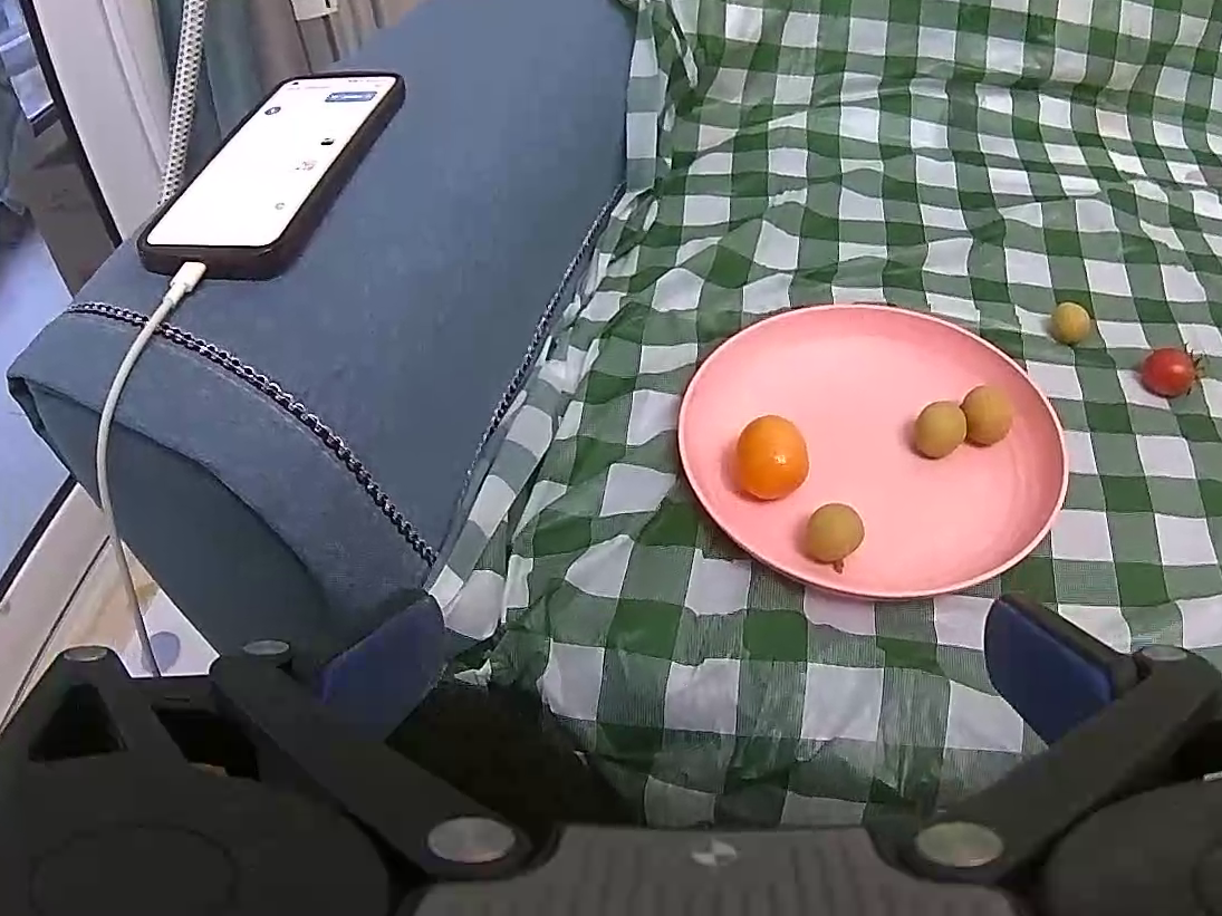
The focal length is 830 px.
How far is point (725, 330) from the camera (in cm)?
50.8
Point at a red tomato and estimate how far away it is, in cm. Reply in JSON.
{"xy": [1168, 369], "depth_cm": 46.4}
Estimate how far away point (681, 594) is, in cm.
35.7
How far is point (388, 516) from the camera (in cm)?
30.4
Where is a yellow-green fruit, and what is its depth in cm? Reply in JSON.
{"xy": [1071, 322], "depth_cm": 50.4}
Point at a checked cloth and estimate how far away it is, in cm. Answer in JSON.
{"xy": [1133, 44], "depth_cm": 65.3}
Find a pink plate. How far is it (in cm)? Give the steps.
Pixel: (854, 356)
Edge pixels: (680, 452), (1065, 452)
Apparent size = 1065 - 680 = 385 px
Physical size ~ 20.2 cm
Distance = focal length * physical size / apparent size = 830 * 20.2 / 385 = 43.5 cm
